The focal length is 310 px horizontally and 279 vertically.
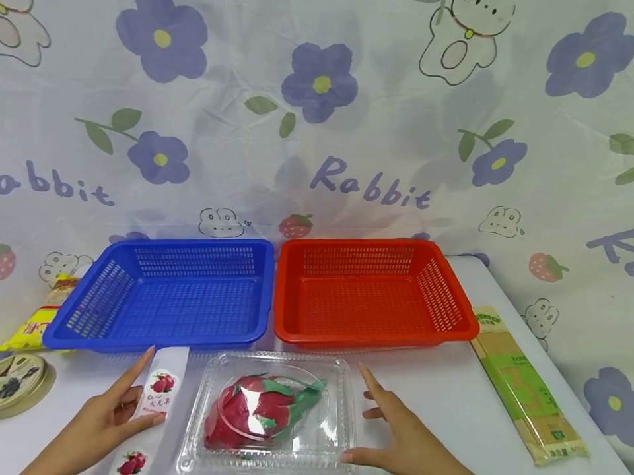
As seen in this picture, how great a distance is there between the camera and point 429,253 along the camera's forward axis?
0.676 metres

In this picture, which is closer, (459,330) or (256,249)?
(459,330)

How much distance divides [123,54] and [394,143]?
430 millimetres

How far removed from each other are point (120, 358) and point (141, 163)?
396 millimetres

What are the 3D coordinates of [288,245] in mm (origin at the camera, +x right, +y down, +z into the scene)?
(-60, 20, 645)

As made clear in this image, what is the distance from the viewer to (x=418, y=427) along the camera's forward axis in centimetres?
36.2

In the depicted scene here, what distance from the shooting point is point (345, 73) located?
449 millimetres

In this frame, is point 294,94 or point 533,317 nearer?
point 294,94

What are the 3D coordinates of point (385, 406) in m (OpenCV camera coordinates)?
(0.085, 0.233, 0.379)

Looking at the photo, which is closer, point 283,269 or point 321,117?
point 321,117

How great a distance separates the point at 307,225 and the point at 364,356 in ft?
1.010

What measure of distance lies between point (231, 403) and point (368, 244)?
0.416m

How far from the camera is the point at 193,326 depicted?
0.607 meters

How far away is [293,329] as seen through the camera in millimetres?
613

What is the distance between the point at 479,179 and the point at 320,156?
32.5 centimetres

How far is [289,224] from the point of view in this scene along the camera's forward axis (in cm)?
65.0

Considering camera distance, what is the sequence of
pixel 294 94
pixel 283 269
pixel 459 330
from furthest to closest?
1. pixel 283 269
2. pixel 459 330
3. pixel 294 94

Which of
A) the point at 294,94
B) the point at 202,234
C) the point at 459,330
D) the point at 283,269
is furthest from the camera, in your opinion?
the point at 202,234

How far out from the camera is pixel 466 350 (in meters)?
0.583

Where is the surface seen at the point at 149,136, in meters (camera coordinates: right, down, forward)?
(-0.280, -0.188, 0.514)

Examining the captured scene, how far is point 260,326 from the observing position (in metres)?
0.505

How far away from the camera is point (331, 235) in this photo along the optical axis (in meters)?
0.678

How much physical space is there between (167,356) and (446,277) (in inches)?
20.13
